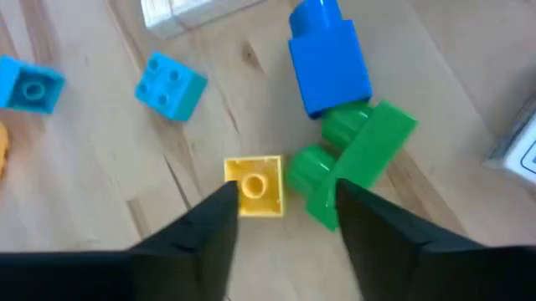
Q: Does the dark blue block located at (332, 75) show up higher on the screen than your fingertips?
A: Yes.
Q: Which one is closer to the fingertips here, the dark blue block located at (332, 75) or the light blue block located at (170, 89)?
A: The dark blue block.
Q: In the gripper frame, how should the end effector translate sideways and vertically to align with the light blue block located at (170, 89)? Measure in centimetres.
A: 6.9 centimetres to the left; 3.2 centimetres up.
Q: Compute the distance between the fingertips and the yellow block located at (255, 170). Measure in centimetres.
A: About 4.2 centimetres.
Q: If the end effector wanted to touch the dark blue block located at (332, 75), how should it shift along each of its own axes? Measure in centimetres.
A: 2.0 centimetres to the right; 4.3 centimetres up; 3.6 centimetres forward.
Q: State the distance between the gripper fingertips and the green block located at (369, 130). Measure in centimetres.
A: About 4.7 centimetres.
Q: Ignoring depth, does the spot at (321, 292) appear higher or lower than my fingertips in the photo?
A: Lower.
